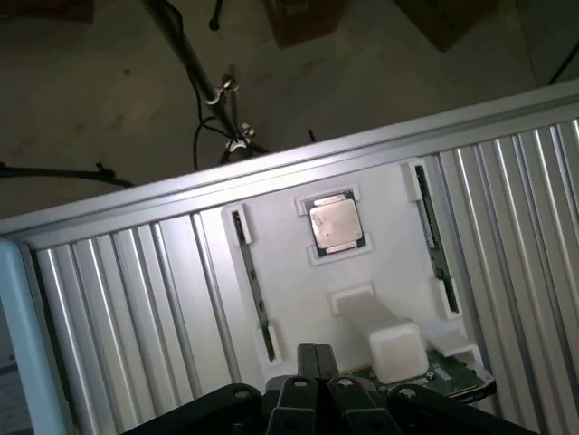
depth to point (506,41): 1228 mm
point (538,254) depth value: 346 mm
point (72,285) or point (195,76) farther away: Point (195,76)
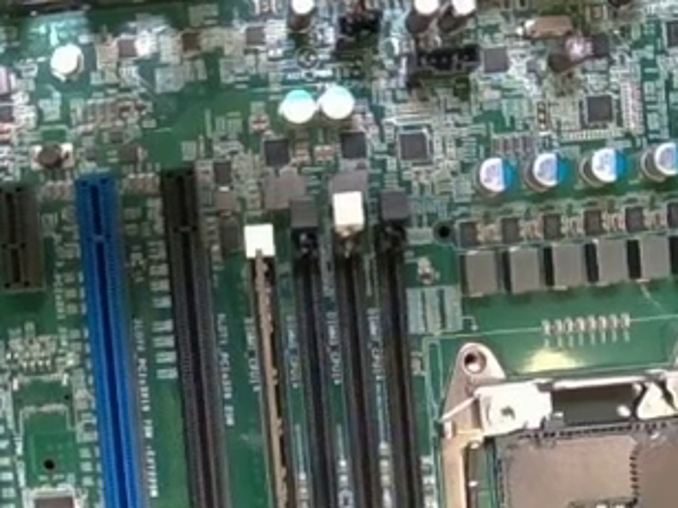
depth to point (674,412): 222 mm
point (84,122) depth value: 211 mm
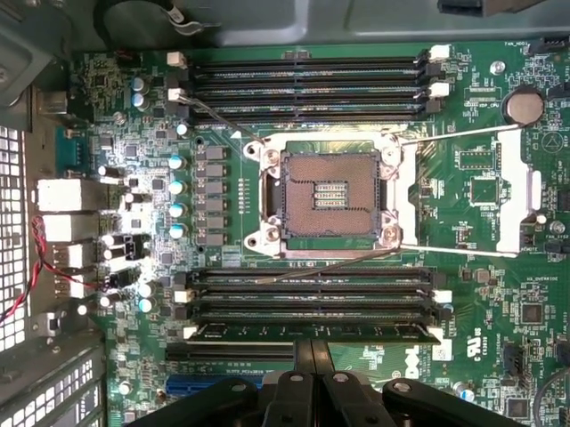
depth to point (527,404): 211 mm
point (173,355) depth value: 212 mm
